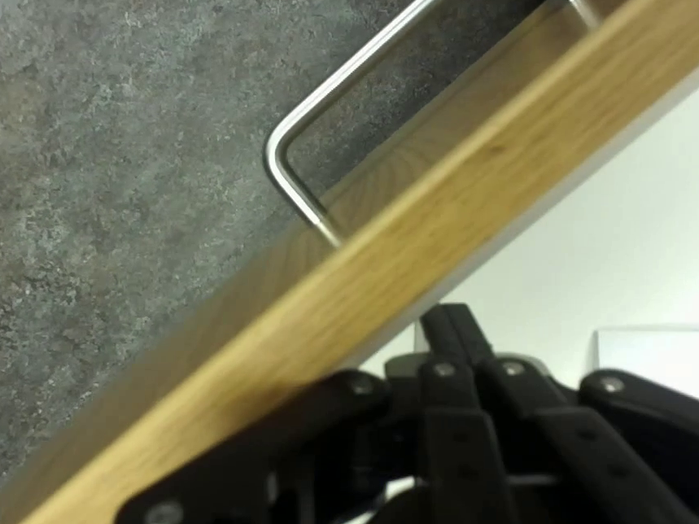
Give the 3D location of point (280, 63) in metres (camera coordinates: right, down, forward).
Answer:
(-0.109, -0.313, 0.938)

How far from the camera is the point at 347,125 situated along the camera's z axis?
95.7 cm

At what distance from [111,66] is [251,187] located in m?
0.288

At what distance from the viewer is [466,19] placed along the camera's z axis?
93.3cm

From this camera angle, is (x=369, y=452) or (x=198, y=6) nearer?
(x=369, y=452)

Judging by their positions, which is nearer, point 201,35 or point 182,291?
point 201,35

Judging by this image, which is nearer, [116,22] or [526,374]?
[526,374]

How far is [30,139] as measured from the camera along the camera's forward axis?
37.53 inches

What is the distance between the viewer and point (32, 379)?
1.028m

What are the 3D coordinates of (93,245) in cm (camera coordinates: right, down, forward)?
(-43.0, -2.8, 98.7)

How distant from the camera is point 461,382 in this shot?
124mm

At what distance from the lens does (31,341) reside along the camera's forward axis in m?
1.015

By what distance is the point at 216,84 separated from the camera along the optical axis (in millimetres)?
942

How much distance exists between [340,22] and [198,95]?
25.0 centimetres

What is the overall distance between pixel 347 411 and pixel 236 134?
0.895 m

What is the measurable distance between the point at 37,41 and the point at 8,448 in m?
0.705

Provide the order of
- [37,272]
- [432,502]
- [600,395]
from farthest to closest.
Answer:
[37,272]
[600,395]
[432,502]

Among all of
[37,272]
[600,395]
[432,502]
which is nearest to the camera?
[432,502]

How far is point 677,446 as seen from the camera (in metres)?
0.109

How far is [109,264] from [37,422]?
0.325 m

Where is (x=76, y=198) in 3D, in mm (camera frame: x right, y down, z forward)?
(-451, -104, 973)

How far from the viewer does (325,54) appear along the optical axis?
937 mm

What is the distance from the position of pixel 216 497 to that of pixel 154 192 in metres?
0.945
